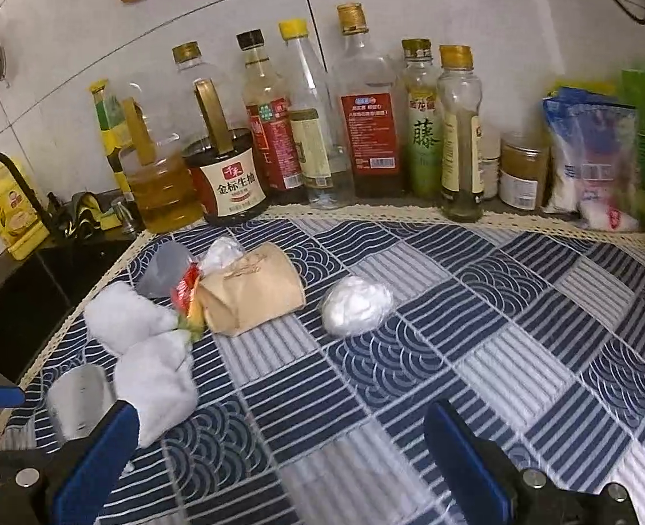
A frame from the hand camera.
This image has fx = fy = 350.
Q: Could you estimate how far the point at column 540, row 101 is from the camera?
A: ~35.7 cm
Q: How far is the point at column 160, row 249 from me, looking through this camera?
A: ~35.4 cm
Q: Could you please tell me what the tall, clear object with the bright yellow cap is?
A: A glass bottle
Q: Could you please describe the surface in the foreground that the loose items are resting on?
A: The items are resting on a counter or table covered with a navy and white patchwork-patterned cloth.
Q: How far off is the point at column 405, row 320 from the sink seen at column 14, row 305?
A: ~82.2 cm
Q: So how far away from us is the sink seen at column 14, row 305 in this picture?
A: ~57.0 cm
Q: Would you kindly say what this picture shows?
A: Two dark gripper jaws reach over a patterned cloth holding white cloths, a brown paper packet and crumpled plastic, with a row of bottles and jars along a tiled wall behind.
